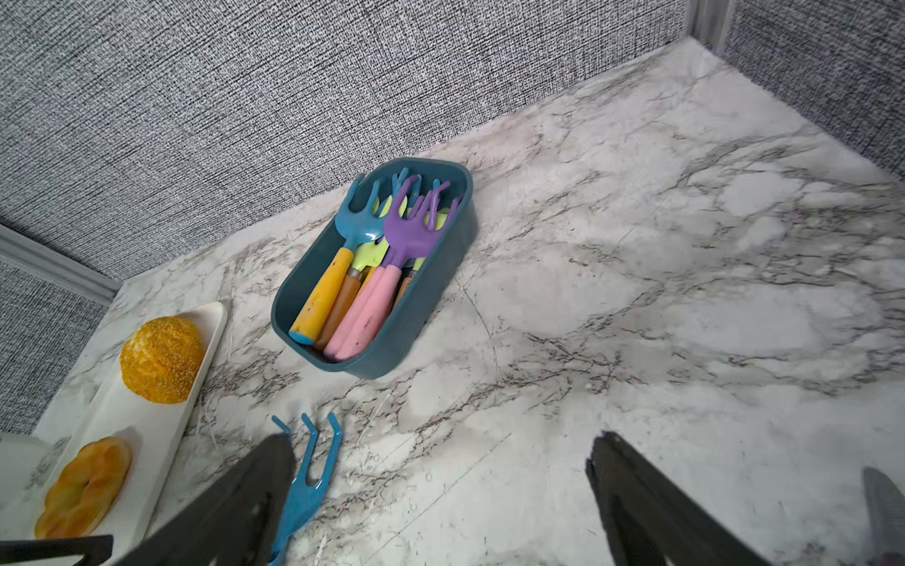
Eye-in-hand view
to get to the rake at pixel [300, 508], which way does the gripper go and how far on each axis
Answer in cm. Use signs: + is right and down and forward.
Answer: (-12.7, 21.4, 10.3)
How far to the side of the end effector does the storage box at pixel [392, 353] lie (cm)? Count right as positive.
Answer: -4.7
Along the approach axis only, how far from the fingertips to the storage box at pixel [392, 353] (cm)?
Answer: 17.1
